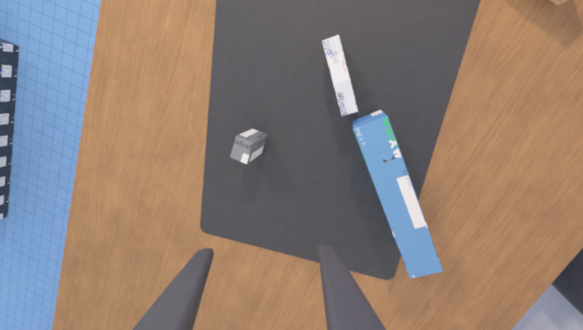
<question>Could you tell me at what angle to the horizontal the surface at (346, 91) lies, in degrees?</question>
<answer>roughly 0°</answer>
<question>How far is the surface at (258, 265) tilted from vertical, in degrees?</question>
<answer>roughly 90°</answer>
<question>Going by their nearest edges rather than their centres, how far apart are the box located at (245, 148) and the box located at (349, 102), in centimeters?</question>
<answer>roughly 10.0 cm</answer>
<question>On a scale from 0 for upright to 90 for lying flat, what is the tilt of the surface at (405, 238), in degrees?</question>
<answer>roughly 90°</answer>
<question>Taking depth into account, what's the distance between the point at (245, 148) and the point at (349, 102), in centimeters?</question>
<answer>roughly 12.3 cm</answer>
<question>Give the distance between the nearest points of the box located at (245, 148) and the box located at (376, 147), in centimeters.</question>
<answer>roughly 10.9 cm</answer>
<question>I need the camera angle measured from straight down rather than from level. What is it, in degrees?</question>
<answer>roughly 19°</answer>
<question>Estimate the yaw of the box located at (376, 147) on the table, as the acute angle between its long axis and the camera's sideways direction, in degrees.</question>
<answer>roughly 67°</answer>
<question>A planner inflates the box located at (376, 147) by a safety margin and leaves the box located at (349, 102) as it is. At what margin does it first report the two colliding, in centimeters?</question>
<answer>roughly 1.2 cm</answer>
